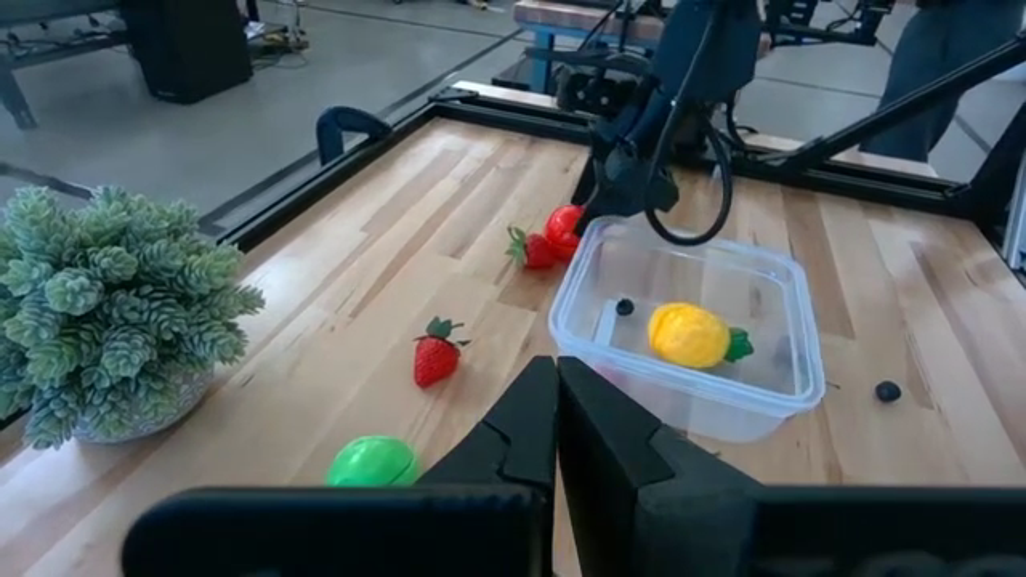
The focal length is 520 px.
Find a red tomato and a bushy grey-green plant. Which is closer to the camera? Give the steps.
Red tomato: at (565, 217), depth ≈ 48.6 cm
Bushy grey-green plant: at (122, 298), depth ≈ 25.7 cm
Compare the depths: 25.7 < 48.6
Closer to the camera: bushy grey-green plant
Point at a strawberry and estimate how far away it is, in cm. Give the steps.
Position in the image: (436, 359)
Edge pixels: (421, 387), (452, 322)
Apparent span = √((452 - 421)² + (387 - 322)²) = 72 px
Real span ≈ 5.4 cm
Distance from the camera = focal length · real span / apparent span = 520 · 5.4 / 72 = 39.0 cm
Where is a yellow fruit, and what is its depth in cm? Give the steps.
Position in the image: (693, 338)
Edge pixels: (650, 318), (735, 360)
Apparent span = √((735 - 650)² + (360 - 318)²) = 95 px
Real span ≈ 6.9 cm
Distance from the camera = focal length · real span / apparent span = 520 · 6.9 / 95 = 37.8 cm
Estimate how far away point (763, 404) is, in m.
0.296
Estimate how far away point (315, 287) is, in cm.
44.7
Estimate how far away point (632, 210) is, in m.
0.451
